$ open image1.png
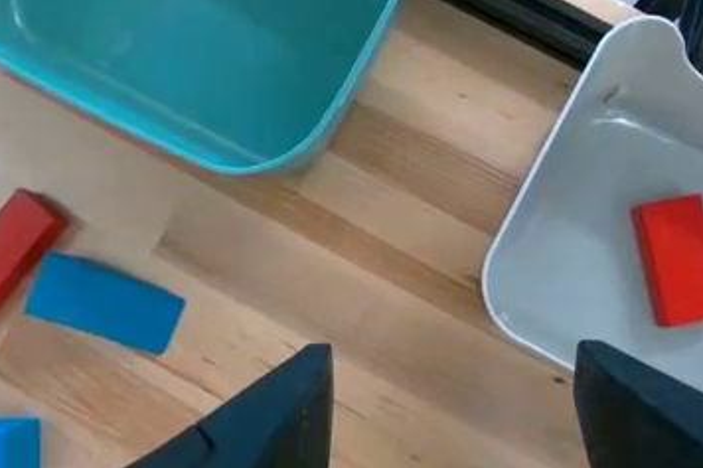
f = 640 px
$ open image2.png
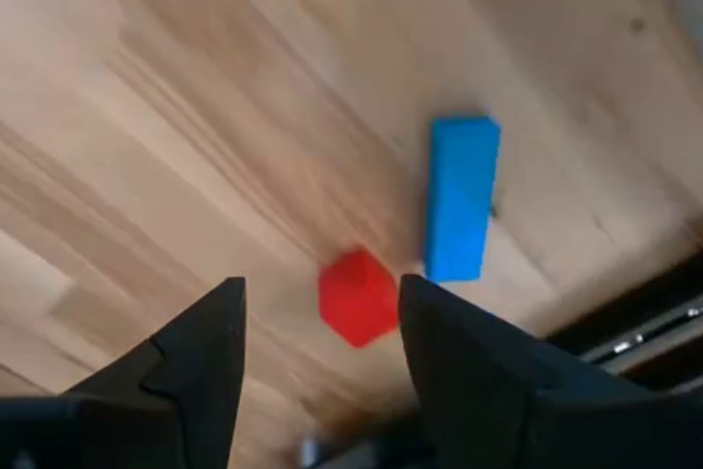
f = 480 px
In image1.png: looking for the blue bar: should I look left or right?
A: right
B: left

B

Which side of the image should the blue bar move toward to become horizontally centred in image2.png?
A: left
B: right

A

